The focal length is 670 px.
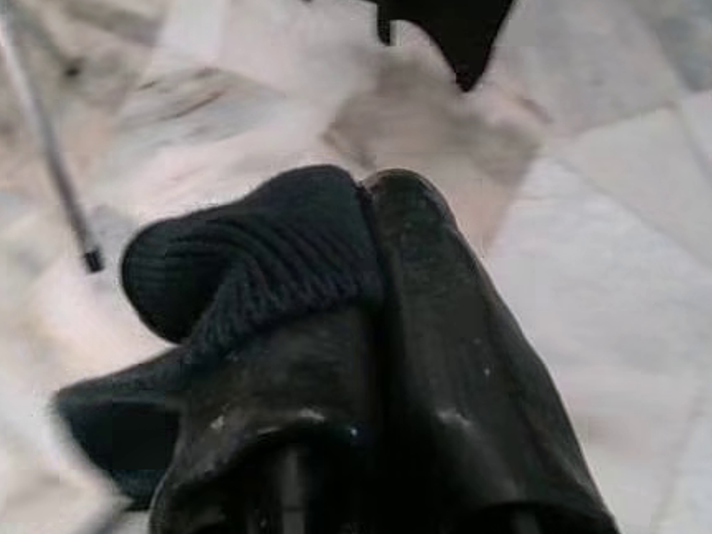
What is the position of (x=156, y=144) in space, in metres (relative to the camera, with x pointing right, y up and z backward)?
(-0.320, 0.195, -1.058)

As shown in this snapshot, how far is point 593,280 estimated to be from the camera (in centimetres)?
95.8

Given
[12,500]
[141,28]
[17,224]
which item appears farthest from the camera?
[141,28]

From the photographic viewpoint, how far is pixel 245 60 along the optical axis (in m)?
1.143

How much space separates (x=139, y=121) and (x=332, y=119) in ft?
1.034

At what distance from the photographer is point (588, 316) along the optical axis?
3.063ft

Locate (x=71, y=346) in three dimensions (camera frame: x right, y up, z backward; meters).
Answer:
(-0.392, -0.110, -0.903)

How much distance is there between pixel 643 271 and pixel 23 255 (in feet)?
2.936

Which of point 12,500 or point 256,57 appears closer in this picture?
point 12,500

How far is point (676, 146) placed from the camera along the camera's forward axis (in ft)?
3.494

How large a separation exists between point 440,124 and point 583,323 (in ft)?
1.256

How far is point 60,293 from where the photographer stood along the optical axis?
3.073 ft

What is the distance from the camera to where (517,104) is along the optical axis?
1103mm

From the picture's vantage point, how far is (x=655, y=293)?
37.41 inches

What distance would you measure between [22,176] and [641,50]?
1.040 m

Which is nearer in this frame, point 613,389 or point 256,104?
point 613,389

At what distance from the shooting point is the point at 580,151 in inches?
41.69

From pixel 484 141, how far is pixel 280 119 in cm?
32.8

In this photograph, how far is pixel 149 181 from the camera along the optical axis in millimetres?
1023

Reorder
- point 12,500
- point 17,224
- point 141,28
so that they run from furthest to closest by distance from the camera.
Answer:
1. point 141,28
2. point 17,224
3. point 12,500

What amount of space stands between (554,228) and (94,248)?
2.176 ft

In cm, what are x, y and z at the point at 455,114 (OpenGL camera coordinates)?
(15.8, 24.4, -109.1)
